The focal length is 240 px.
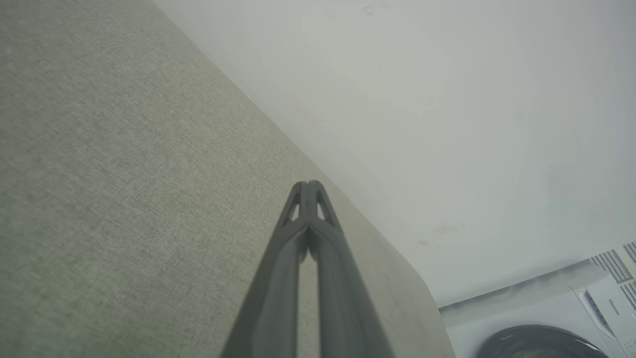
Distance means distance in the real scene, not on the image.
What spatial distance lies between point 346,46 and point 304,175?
33.2 cm

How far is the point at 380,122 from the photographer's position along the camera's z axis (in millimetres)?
638

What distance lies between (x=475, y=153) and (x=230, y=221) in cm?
69.8

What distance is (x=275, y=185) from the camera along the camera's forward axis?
1.022 feet

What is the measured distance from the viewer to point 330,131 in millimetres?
659

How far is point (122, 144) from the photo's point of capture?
0.598ft

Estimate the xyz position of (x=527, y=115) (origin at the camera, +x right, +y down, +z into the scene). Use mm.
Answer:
(540, -141, 611)

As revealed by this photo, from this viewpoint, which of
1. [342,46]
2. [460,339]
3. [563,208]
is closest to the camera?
[342,46]

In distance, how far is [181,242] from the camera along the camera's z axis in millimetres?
180

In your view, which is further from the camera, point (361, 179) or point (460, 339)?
point (460, 339)

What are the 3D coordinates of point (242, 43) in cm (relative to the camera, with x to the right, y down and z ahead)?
(-17.1, -29.0, 55.2)

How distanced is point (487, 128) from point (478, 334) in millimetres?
923

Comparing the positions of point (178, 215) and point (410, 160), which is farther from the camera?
point (410, 160)

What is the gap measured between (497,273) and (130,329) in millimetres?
1228

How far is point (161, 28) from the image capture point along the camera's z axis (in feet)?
1.036

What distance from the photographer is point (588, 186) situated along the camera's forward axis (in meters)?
0.724

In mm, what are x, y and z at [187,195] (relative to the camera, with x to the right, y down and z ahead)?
(-110, 21, 203)

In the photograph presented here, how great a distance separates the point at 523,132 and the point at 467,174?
17.5 centimetres

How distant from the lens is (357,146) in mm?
679

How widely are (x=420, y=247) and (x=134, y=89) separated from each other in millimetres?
947

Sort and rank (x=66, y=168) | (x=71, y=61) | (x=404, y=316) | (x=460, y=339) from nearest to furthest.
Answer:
(x=66, y=168) < (x=71, y=61) < (x=404, y=316) < (x=460, y=339)

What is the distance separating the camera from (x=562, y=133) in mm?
633

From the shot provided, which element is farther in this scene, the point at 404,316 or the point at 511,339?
the point at 511,339
